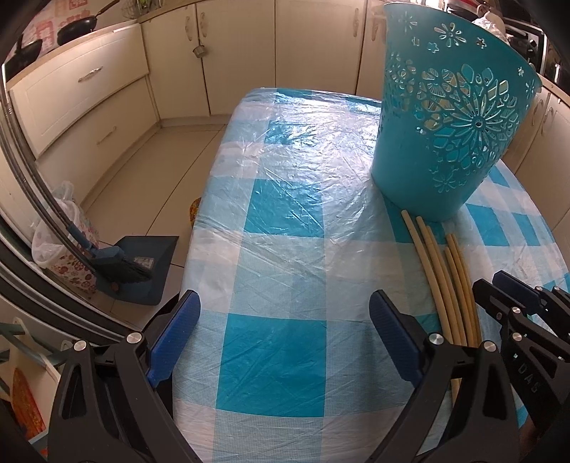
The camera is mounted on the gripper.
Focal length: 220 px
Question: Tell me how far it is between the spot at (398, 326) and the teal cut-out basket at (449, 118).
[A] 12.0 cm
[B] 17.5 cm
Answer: A

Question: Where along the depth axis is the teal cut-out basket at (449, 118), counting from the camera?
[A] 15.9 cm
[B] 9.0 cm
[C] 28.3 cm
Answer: B

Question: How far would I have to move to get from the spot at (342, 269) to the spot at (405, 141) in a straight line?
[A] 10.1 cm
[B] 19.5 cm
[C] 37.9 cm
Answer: A

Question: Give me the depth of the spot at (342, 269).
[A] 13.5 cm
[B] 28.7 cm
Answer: A

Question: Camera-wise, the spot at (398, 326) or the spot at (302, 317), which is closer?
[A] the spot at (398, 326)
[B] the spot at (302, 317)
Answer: A

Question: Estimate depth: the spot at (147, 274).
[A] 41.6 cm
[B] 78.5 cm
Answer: A

